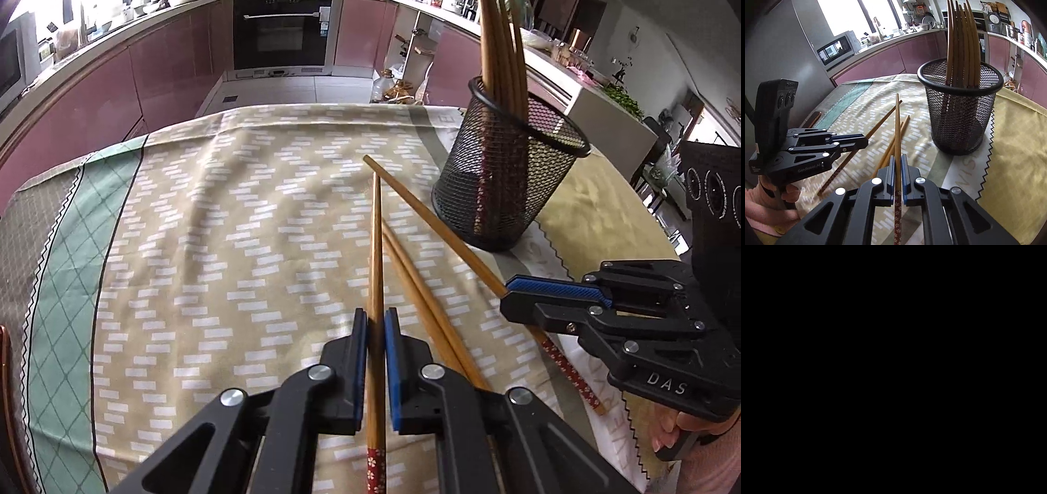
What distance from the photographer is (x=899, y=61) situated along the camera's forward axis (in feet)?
3.37

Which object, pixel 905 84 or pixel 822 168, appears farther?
pixel 905 84

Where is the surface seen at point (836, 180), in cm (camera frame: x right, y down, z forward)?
(-10.2, 8.5, 16.3)

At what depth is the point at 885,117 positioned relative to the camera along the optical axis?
213mm

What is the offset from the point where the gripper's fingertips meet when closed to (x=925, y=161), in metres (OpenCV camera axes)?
(0.036, 0.004, 0.015)

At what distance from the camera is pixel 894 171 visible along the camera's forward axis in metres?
0.10

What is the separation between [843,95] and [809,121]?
0.17 metres

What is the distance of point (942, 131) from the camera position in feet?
0.41

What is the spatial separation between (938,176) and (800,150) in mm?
164

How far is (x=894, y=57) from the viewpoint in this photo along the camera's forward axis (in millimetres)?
952

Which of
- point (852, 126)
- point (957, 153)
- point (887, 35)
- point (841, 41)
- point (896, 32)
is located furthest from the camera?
point (896, 32)

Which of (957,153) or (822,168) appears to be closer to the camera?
(822,168)

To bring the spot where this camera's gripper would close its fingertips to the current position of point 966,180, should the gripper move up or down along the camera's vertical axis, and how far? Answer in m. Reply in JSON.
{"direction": "down", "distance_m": 0.022}

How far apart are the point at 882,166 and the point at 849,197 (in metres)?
0.09

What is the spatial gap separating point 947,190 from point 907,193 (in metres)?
0.03

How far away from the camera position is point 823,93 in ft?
1.78

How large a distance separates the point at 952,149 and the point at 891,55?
1.07 meters

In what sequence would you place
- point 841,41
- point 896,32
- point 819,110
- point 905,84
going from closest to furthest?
point 905,84
point 819,110
point 841,41
point 896,32

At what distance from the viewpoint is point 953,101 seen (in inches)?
3.20

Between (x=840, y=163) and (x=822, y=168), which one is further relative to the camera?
(x=840, y=163)

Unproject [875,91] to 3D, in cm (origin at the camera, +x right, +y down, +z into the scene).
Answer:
(-5.9, -11.1, 31.5)

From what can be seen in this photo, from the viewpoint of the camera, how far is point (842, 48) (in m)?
0.72

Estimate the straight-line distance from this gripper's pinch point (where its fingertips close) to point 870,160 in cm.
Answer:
6.2

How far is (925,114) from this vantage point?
0.649 feet

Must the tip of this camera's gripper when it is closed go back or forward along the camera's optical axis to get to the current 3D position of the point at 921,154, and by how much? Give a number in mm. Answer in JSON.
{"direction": "forward", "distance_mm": 23}

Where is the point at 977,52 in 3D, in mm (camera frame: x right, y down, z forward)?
(92, -88, 84)

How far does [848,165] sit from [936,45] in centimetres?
217.1
